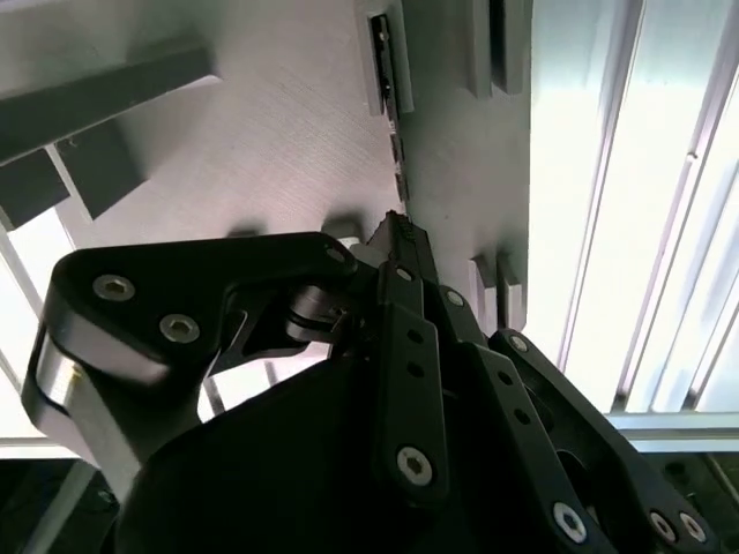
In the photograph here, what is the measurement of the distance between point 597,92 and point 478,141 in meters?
0.048

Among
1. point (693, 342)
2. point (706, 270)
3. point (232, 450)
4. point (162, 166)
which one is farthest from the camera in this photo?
point (693, 342)

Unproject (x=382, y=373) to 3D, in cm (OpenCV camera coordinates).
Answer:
(0.3, 1.8, 8.2)

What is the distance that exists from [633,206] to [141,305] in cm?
19.8

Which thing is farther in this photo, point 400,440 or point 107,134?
point 107,134

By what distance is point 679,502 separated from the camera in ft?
0.289

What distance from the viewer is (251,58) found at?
167 mm

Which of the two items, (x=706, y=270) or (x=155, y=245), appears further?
(x=706, y=270)

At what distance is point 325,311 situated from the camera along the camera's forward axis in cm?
11.4

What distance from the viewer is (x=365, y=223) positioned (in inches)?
7.86

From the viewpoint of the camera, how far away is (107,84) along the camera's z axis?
11.0 cm

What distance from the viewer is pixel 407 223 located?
0.526 ft

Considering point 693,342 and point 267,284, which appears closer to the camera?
point 267,284

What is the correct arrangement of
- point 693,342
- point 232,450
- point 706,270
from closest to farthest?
point 232,450 → point 706,270 → point 693,342

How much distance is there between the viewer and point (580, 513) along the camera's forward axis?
0.070 m

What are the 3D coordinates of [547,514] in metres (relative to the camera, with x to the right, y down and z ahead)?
(0.026, 0.035, 0.066)

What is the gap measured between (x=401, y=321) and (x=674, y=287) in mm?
185

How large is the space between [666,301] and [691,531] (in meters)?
0.170

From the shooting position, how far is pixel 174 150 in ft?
0.609

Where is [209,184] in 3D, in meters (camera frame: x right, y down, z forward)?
(-0.067, -0.038, 0.193)

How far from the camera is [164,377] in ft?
0.232
